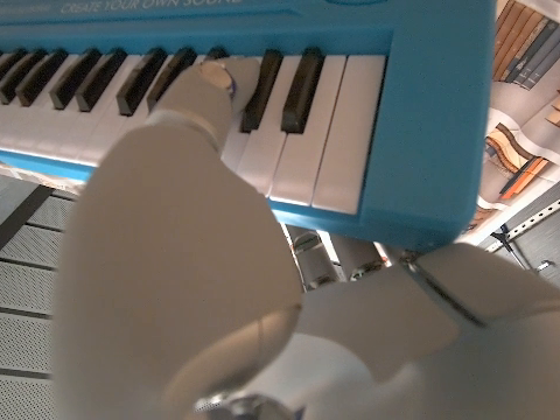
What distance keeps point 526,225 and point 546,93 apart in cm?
136.3

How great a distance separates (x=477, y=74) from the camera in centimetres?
8.4

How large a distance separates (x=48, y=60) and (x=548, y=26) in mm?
675

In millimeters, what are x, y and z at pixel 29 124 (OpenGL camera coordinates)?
(-128, 40, -137)

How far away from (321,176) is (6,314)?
161.2 centimetres

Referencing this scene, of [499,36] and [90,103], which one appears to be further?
[499,36]

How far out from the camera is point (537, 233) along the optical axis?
1.384 m

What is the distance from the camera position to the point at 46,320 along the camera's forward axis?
1148 millimetres

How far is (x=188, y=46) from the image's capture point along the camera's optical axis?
129 mm

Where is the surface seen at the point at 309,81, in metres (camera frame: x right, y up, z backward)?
(0.012, 0.047, -0.104)

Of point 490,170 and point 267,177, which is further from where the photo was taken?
point 490,170

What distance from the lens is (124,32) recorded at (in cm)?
13.6

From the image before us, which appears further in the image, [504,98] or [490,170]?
[490,170]

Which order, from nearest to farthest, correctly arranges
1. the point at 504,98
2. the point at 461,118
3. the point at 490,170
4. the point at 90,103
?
the point at 461,118
the point at 90,103
the point at 504,98
the point at 490,170

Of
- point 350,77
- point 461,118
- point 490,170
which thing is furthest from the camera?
point 490,170

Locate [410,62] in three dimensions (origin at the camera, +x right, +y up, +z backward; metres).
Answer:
(0.046, 0.048, -0.093)

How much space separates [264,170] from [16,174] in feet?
3.123

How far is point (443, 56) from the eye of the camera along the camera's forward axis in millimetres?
90

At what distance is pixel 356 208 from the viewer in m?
0.083

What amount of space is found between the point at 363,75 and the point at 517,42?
556 millimetres

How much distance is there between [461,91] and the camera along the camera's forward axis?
83mm

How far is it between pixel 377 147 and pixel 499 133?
0.654 m

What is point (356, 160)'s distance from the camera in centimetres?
8.9
